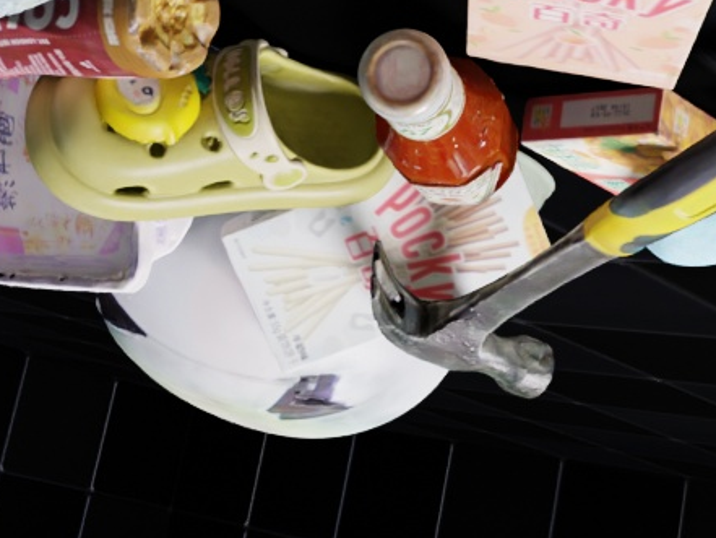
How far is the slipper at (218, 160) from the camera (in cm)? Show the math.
Edges: (24, 144), (375, 118)
True size across the line of sight ≈ 16.8 cm
Size in the image = sqrt((375 - 24)^2 + (144 - 118)^2) = 352 px
Focal length ≈ 1490 px
Depth = focal length * true size / size in the image = 1490 * 16.8 / 352 = 71.1 cm
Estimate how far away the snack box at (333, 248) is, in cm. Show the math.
Edges: (235, 273), (554, 186)
True size across the line of sight ≈ 17.2 cm
Size in the image = sqrt((554 - 235)^2 + (273 - 186)^2) = 331 px
Depth = focal length * true size / size in the image = 1490 * 17.2 / 331 = 77.4 cm
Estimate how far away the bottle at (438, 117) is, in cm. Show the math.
Edges: (378, 36), (492, 193)
True size across the line of sight ≈ 8.4 cm
Size in the image = sqrt((492 - 378)^2 + (193 - 36)^2) = 194 px
Depth = focal length * true size / size in the image = 1490 * 8.4 / 194 = 64.5 cm
